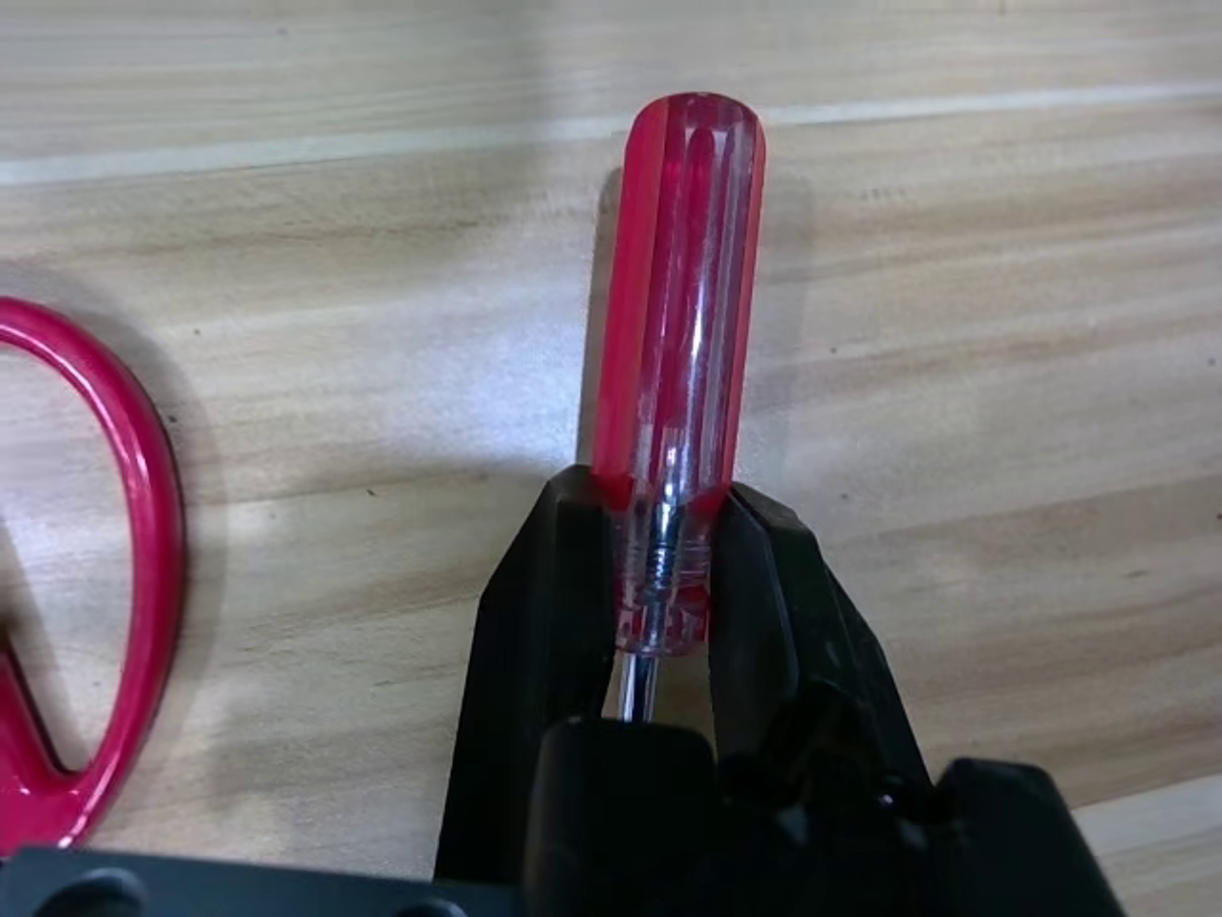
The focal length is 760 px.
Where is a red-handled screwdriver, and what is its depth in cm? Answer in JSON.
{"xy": [671, 344], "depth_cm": 10.6}
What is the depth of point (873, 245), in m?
0.133
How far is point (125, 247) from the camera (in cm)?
12.1
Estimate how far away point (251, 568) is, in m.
0.117
